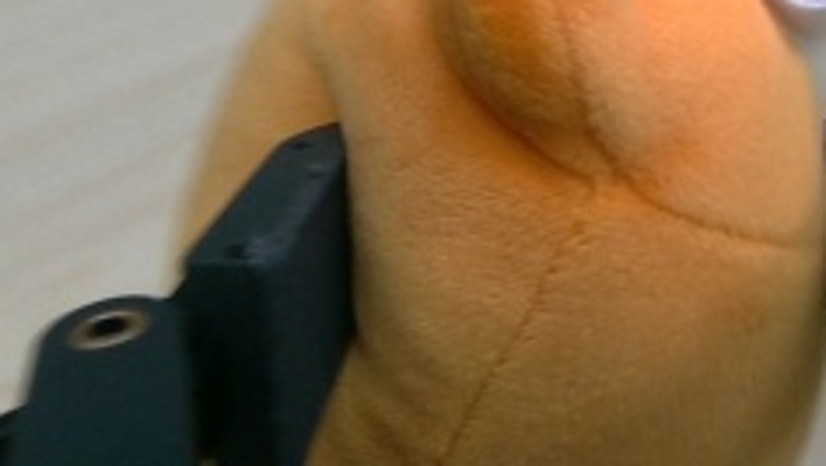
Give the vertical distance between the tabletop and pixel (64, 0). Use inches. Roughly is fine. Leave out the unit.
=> 0
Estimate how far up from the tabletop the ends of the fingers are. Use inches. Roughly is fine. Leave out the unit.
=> 4
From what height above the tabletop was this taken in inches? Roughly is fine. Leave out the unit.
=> 7
